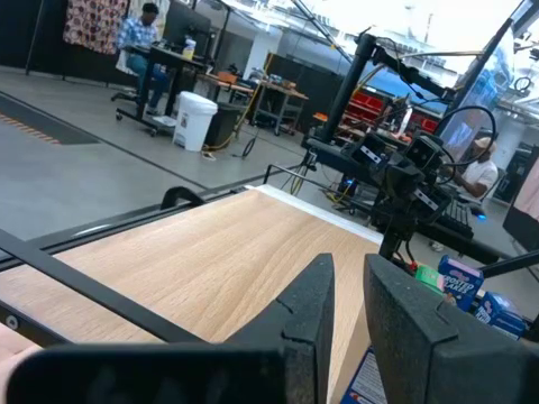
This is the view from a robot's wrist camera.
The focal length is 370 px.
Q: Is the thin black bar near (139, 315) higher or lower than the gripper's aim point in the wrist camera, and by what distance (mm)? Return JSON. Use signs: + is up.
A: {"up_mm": -60}
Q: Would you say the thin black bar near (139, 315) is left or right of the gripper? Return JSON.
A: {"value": "left"}
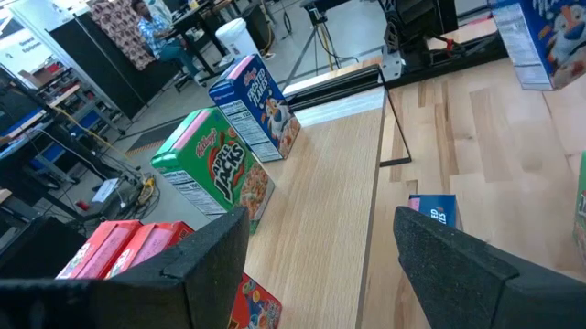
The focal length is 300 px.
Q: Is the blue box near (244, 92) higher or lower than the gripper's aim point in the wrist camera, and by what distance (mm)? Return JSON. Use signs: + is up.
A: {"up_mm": 20}
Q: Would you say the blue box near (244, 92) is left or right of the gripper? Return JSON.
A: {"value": "left"}
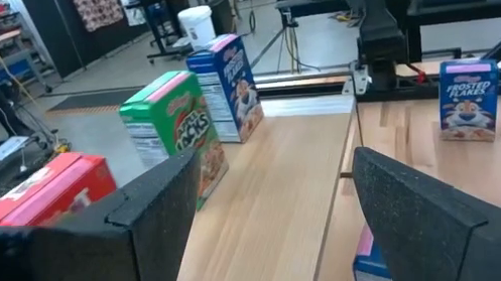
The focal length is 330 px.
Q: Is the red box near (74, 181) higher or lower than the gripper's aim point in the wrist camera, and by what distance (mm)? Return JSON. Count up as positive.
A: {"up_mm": -57}
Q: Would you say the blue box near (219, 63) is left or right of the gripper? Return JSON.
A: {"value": "left"}
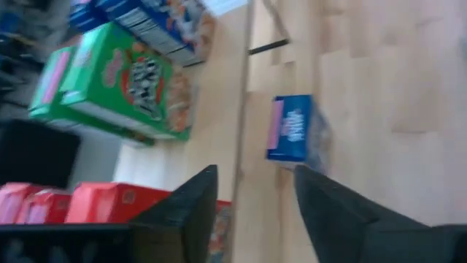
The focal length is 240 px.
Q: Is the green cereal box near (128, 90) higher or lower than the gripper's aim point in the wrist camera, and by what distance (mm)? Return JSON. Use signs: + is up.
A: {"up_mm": 20}
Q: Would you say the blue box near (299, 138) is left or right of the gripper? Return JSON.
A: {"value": "right"}
